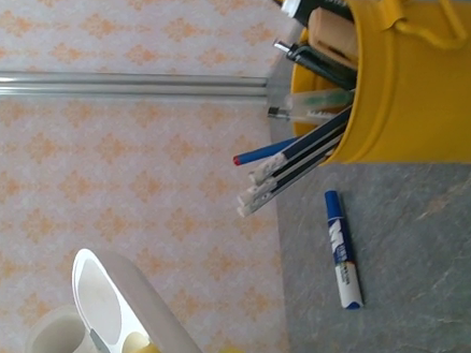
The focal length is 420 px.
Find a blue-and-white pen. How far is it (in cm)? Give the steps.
Pixel: (343, 255)
Opposite edges: (330, 190), (352, 308)
Apparent size = sqrt((352 - 330)^2 + (308 - 190)^2) = 120 px
True size ≈ 12.9 cm
Distance = focal length * true size / apparent size = 420 * 12.9 / 120 = 45.1 cm
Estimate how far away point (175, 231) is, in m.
0.748
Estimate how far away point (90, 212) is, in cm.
73.8
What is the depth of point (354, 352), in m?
0.440
